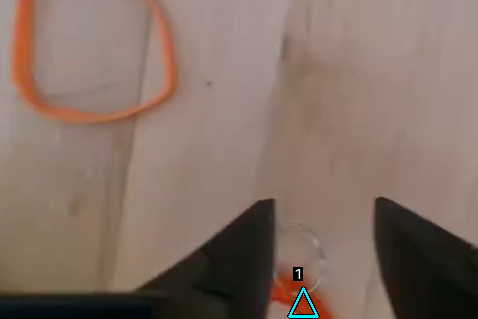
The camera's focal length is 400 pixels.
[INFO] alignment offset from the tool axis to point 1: Left 0.006 m, then down 0.045 m.
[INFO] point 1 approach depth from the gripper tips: 0.020 m.
